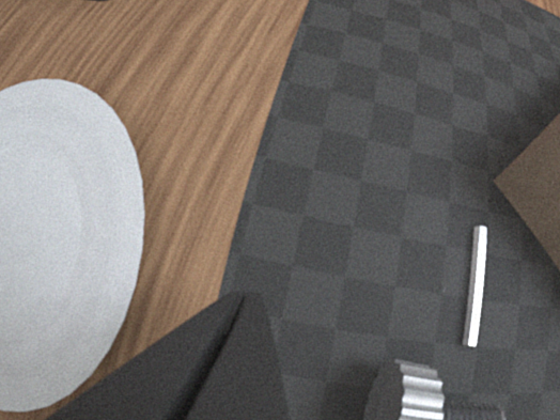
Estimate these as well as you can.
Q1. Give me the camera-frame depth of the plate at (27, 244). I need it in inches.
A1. about 6.8 inches

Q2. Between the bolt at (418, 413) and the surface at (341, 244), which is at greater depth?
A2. the surface at (341, 244)

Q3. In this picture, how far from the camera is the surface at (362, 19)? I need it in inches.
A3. about 9.1 inches

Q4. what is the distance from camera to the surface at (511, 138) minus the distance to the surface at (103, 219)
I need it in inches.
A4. about 1.3 inches

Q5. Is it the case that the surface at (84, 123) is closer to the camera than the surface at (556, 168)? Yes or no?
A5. no

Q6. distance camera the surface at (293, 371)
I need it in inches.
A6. about 6.4 inches

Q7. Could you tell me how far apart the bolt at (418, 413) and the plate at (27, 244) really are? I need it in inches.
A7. about 8.3 inches

